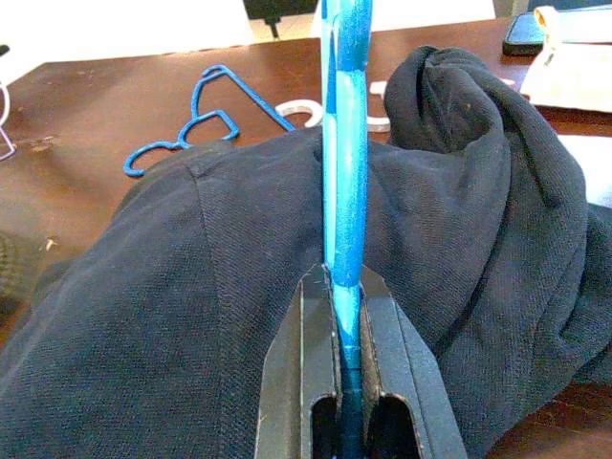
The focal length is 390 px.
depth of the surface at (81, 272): 0.153 m
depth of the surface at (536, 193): 0.169 m
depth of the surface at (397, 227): 0.156 m
